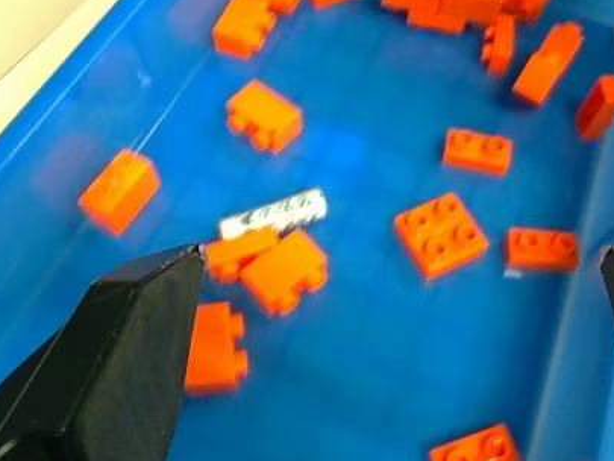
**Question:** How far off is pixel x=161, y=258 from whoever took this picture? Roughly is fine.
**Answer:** 9cm.

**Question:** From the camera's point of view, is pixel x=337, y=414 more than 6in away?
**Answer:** Yes.

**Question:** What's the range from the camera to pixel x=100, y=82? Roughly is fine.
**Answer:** 24cm.

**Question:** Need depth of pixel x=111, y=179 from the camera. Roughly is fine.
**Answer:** 25cm.

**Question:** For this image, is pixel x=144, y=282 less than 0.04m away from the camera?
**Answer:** No.

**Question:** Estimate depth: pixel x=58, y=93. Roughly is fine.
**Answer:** 23cm.

